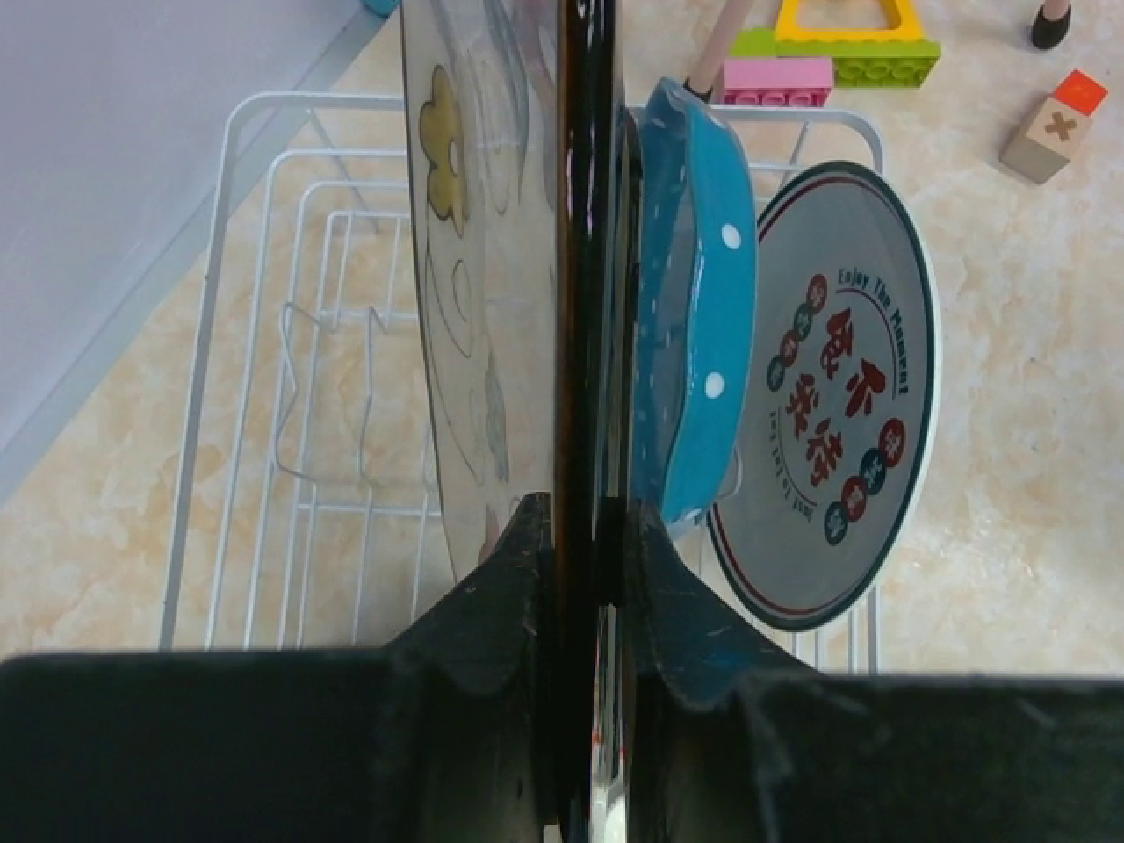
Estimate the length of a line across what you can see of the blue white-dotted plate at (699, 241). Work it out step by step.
Physical size ≈ 14.8 cm
Opposite edges: (691, 524), (698, 101)
Apparent size = √((698 - 691)² + (524 - 101)²) = 423 px
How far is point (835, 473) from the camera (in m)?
0.295
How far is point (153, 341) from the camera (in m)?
0.460
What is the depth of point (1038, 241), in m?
0.454
